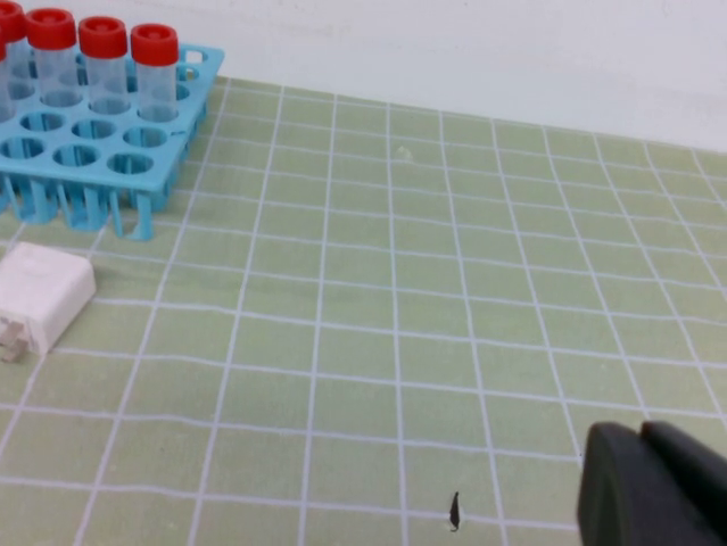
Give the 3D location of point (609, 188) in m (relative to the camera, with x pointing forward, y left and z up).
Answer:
(0.610, -0.215, 0.074)

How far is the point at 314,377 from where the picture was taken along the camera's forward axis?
395mm

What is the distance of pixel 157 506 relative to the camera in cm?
32.0

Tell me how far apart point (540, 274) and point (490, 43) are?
0.252m

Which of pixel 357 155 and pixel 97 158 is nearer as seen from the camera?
pixel 97 158

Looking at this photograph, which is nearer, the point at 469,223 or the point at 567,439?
the point at 567,439

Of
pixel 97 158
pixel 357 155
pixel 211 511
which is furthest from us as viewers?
pixel 357 155

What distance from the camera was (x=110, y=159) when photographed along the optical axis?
0.447 meters

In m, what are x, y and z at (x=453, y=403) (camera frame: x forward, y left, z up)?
(0.397, -0.052, -0.075)

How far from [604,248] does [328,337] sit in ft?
0.811

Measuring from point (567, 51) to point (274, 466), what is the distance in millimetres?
481

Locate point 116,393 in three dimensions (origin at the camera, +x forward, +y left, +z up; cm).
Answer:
(36.4, 13.1, -6.4)

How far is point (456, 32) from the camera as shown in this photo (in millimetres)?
632

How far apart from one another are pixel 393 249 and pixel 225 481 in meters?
0.219

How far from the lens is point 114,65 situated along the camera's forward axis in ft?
1.541

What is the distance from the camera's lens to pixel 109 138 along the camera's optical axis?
46.0cm

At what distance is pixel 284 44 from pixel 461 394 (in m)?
0.395

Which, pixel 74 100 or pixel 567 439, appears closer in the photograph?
pixel 567 439

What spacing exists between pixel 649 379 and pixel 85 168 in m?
0.377

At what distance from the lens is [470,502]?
348 millimetres

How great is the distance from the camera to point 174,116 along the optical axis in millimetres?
494

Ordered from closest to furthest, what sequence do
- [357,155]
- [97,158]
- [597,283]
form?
[97,158]
[597,283]
[357,155]

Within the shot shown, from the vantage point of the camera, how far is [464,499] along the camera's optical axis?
13.75 inches
